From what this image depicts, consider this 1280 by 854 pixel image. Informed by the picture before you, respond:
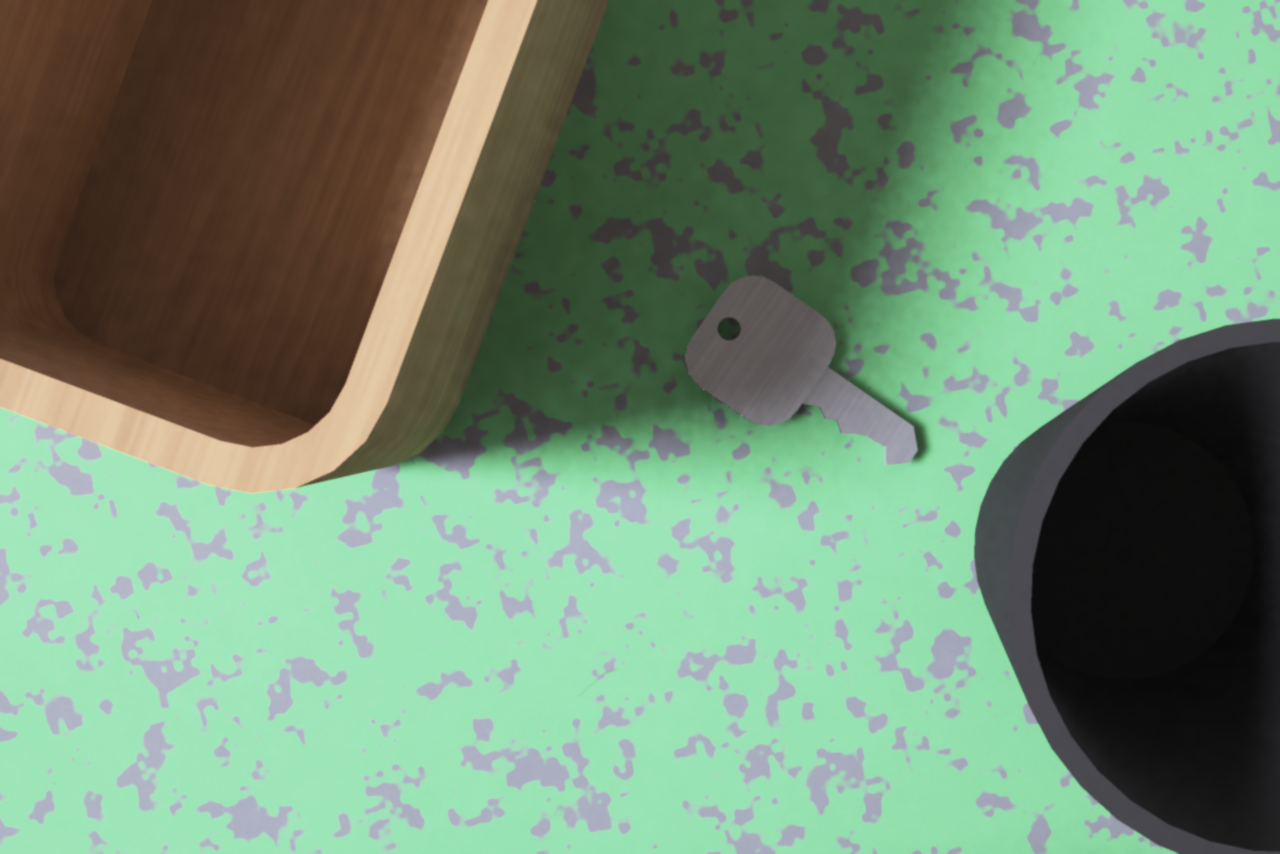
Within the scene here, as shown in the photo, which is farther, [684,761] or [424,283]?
[684,761]

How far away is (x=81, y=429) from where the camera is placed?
21.7 cm

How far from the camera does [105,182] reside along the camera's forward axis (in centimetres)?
29.8

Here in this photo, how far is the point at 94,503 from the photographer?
302mm

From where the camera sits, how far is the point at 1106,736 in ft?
0.844

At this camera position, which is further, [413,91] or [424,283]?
[413,91]

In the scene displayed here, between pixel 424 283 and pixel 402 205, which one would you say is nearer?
pixel 424 283

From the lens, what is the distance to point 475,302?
271 millimetres

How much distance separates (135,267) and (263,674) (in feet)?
0.241

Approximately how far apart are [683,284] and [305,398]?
0.223 feet

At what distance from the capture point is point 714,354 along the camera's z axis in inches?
11.75

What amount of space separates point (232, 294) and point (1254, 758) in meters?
0.181

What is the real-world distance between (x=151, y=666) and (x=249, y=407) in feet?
0.174

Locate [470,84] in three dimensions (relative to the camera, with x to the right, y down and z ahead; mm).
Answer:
(-21, -43, 216)

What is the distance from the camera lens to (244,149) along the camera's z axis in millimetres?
298

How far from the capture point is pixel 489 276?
0.276 meters

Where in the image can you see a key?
(786, 367)

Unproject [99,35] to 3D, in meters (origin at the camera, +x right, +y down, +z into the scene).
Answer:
(-0.087, -0.063, 0.281)
